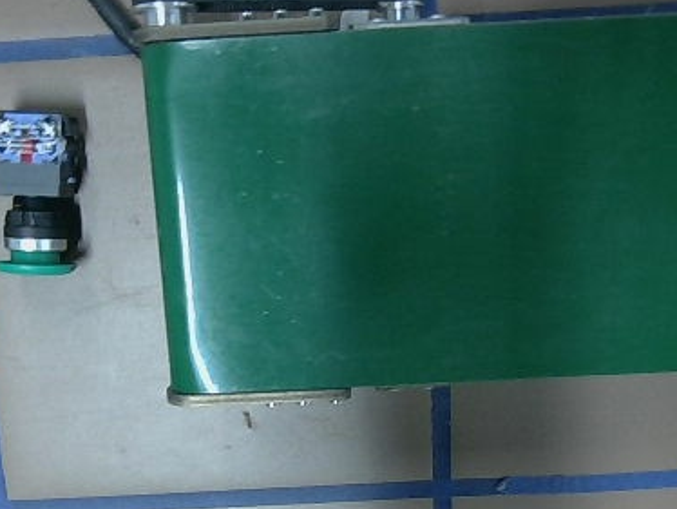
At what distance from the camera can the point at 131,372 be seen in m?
0.434

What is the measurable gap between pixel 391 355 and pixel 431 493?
12.3cm

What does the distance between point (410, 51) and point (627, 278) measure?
132 mm

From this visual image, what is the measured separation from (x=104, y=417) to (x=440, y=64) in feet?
0.816

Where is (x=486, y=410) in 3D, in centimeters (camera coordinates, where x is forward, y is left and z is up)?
(44.2, -7.8, -8.2)

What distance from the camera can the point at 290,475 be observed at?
0.443 metres

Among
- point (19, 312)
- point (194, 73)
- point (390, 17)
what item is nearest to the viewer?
point (194, 73)

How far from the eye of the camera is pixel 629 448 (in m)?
0.447

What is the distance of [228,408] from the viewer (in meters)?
0.437

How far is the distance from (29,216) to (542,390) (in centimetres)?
27.2

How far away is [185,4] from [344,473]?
248mm

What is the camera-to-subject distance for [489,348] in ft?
1.189

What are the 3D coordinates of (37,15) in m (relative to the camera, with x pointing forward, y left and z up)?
(0.413, 0.147, 0.116)

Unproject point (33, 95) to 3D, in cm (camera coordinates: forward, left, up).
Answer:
(41.8, 15.1, 7.9)

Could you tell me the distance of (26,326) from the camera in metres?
0.431

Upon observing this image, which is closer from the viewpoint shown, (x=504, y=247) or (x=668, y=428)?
(x=504, y=247)

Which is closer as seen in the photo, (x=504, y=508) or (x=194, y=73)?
(x=194, y=73)

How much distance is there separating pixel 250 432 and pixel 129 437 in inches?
2.56

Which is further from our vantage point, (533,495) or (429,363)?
(533,495)

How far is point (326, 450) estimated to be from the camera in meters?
0.442

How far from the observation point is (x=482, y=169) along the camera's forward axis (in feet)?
1.161

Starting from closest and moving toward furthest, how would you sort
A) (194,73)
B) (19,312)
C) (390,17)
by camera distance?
1. (194,73)
2. (390,17)
3. (19,312)

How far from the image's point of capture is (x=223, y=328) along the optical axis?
1.179 ft
